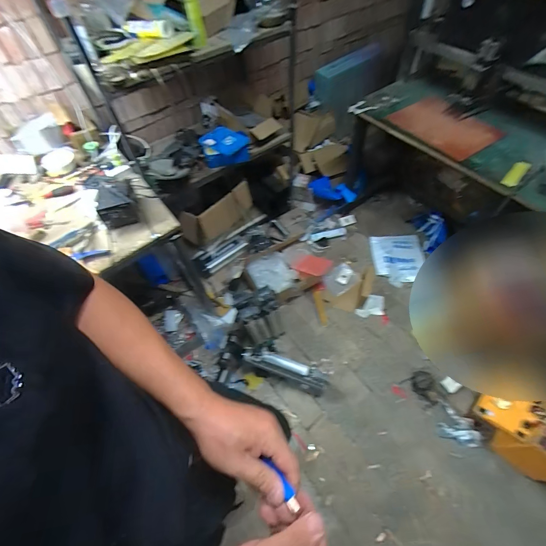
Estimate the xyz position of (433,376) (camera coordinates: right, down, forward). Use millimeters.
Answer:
(719, 463, 1322)

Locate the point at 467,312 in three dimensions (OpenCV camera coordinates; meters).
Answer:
(0.913, 0.184, 1.391)

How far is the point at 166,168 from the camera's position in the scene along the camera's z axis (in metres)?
1.283

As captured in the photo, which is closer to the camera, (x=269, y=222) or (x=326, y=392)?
(x=326, y=392)

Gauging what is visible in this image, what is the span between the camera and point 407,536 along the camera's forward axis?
42.07 inches

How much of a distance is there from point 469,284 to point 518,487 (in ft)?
2.712

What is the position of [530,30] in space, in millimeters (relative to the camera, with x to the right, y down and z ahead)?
(807, -761, 926)

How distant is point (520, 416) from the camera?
41.59 inches

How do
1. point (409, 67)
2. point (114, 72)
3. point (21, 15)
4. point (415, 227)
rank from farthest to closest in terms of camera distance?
point (415, 227)
point (409, 67)
point (21, 15)
point (114, 72)

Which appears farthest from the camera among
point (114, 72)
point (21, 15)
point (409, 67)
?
point (409, 67)

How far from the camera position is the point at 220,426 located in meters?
0.338

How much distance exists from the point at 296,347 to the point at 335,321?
0.245m

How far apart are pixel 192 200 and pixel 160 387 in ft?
3.963

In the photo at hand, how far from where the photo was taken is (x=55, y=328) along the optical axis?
271mm

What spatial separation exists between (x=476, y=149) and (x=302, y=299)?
991 mm

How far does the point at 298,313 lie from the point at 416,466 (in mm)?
804

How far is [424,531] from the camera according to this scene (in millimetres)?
1074

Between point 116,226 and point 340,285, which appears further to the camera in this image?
point 340,285

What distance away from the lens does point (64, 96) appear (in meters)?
1.184

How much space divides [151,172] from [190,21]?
20.79 inches

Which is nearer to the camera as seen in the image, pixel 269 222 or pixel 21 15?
pixel 21 15

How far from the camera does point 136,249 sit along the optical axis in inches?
38.71

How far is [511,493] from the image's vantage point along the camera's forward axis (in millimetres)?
1115
